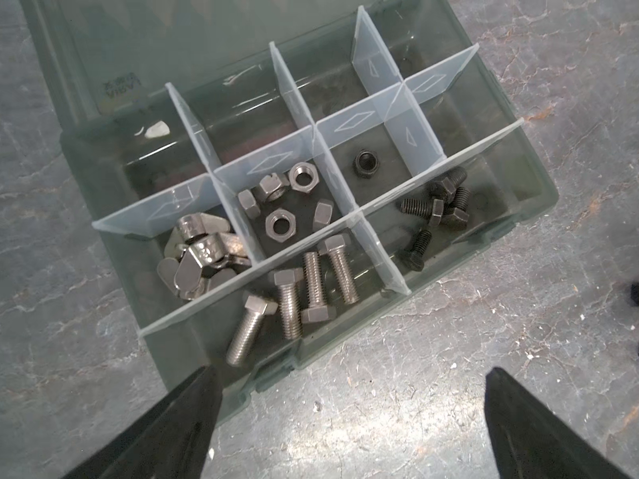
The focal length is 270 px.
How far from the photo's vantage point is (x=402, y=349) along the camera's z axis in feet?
0.720

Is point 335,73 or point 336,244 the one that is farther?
point 335,73

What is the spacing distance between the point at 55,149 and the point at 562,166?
0.453 meters

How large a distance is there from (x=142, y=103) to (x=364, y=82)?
173 mm

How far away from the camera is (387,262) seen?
0.561 feet

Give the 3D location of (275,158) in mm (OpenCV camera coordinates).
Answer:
(-31, -56, 199)

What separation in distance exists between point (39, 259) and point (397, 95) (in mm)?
294

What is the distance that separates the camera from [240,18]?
250 mm

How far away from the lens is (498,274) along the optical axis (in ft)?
0.744

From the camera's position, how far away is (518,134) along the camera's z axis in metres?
0.193

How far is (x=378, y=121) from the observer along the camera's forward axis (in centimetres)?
22.6

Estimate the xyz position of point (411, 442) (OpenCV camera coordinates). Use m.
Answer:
(0.075, 0.152, 0.211)

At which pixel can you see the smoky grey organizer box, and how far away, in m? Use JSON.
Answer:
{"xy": [512, 175], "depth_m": 0.214}

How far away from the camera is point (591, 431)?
0.211 meters

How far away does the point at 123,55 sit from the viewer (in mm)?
236

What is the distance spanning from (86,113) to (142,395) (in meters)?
0.198

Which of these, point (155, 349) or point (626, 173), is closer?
point (155, 349)

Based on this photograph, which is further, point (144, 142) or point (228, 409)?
point (144, 142)
